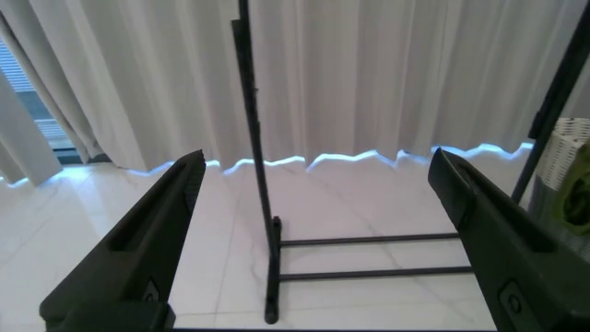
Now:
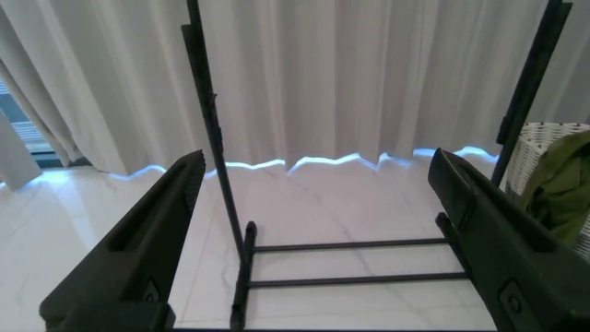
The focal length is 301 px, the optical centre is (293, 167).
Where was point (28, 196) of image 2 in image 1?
[49, 193]
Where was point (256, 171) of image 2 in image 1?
[275, 167]
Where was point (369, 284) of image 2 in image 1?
[398, 277]
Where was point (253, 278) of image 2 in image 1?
[282, 272]
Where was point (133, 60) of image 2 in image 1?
[157, 57]
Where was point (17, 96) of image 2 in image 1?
[41, 92]
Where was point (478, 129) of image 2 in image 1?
[496, 127]
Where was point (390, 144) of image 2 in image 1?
[408, 141]
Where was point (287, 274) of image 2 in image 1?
[315, 267]
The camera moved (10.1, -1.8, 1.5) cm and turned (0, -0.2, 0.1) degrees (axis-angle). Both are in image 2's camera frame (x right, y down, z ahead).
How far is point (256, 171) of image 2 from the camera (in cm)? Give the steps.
Same point in image 1: (275, 167)
Lens distortion: small
With the camera's turn undone = (275, 167) rotated by (0, 0.2, -0.1) degrees = (276, 167)
Parallax in x = 276 - 256 = 20 px
Pixels from centre = 276 - 293 = -17 px
Depth = (focal length × move right - pixels from centre × move ahead) / parallax = (301 × 10.1 - (-17) × 1.5) / 20 = (3040.1 - (-25.5)) / 20 = 3065.6 / 20 = 153.3 cm
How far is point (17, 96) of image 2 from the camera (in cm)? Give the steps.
Same point in image 1: (41, 92)
Lens distortion: small
With the camera's turn undone = (41, 92) rotated by (0, 0.2, -0.1) degrees = (43, 93)
Parallax in x = 43 - 17 = 26 px
Pixels from centre = 43 - 293 = -250 px
Depth = (focal length × move right - pixels from centre × move ahead) / parallax = (301 × 10.1 - (-250) × 1.5) / 26 = (3040.1 - (-375)) / 26 = 3415.1 / 26 = 131.3 cm
